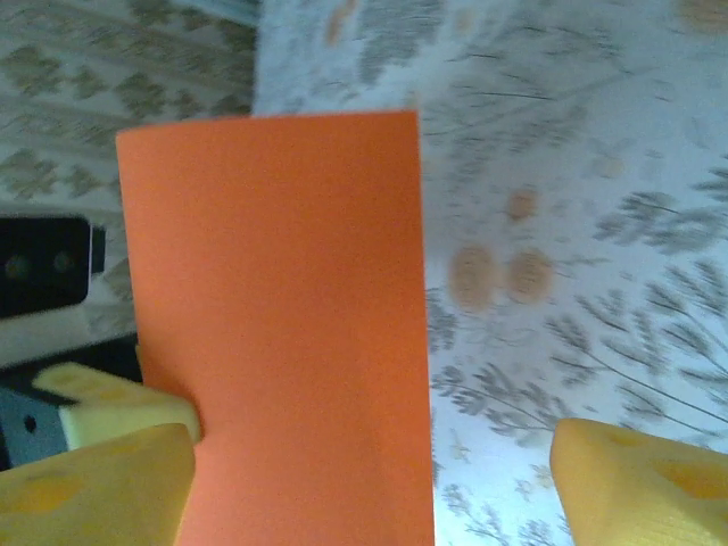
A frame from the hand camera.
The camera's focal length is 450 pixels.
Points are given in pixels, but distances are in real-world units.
Input: How far are the spot at pixel (1, 259) and the spot at pixel (501, 297) from each other?
Output: 22.5 centimetres
Input: Depth estimate for the spot at pixel (390, 90), please.
Output: 34.9 centimetres
Input: Tell me how far it is between the spot at pixel (197, 513) and the spot at pixel (240, 91).
Output: 72.0 centimetres
Input: The spot at pixel (118, 381) and the spot at pixel (501, 297): which one is nearer to the camera?
Output: The spot at pixel (118, 381)
